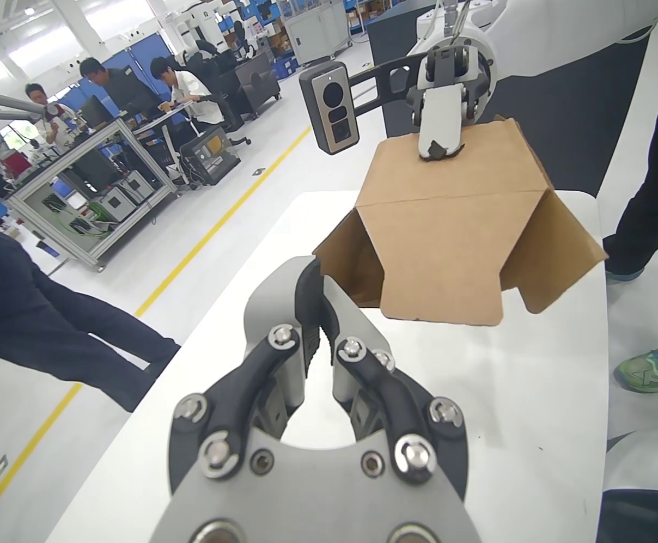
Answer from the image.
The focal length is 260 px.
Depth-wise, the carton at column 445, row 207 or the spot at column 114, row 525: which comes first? It looks like the carton at column 445, row 207 is nearer.
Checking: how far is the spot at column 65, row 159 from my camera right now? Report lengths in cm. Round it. Roughly 206 centimeters.
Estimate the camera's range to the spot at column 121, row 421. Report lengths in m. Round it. Around 1.21 meters.
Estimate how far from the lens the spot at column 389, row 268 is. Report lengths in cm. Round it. I'd say 11 centimeters.
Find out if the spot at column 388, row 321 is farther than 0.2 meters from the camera Yes.
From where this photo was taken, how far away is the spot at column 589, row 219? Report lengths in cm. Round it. The depth is 38 centimeters.
